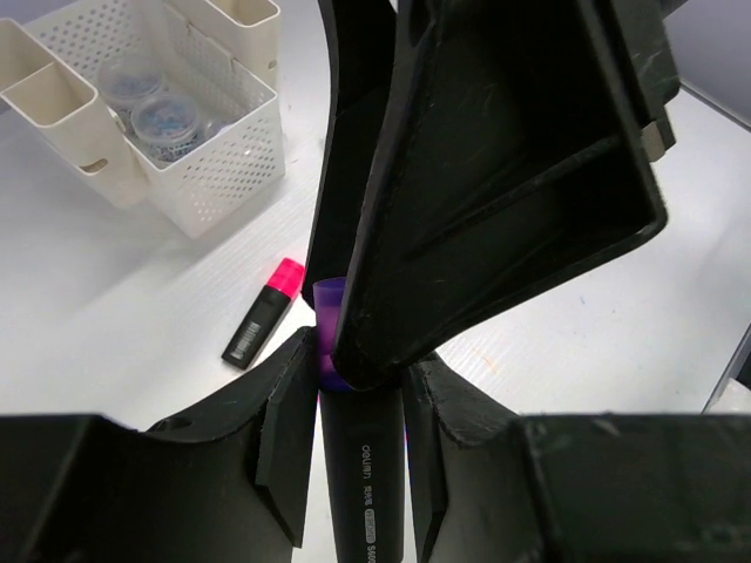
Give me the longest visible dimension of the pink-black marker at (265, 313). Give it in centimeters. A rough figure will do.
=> ~10cm.
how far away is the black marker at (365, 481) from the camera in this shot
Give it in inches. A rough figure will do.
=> ~6in.
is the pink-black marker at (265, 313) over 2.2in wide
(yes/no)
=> No.
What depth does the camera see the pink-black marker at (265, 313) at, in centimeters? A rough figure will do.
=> ~39cm.
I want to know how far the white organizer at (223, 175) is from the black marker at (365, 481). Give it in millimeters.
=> ~321mm.
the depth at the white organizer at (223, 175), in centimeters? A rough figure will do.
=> ~39cm.
